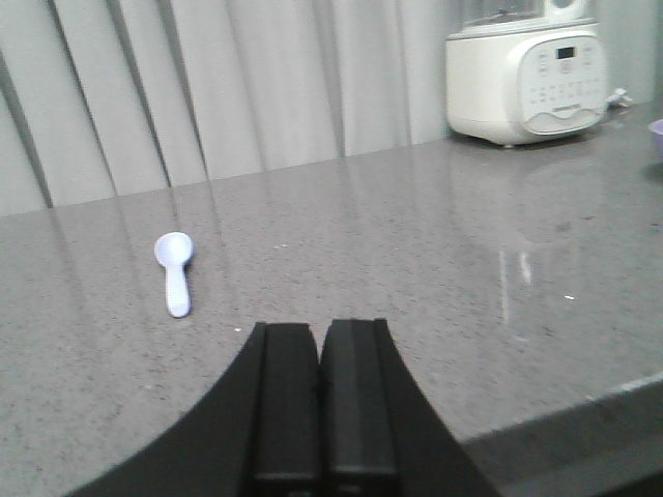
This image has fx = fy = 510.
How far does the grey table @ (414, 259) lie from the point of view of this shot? Approx. 46.2 centimetres.
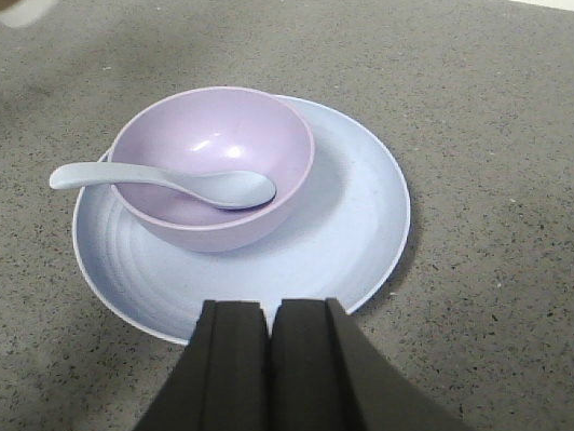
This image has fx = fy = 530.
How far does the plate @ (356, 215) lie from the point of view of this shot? Approx. 37.4 centimetres.
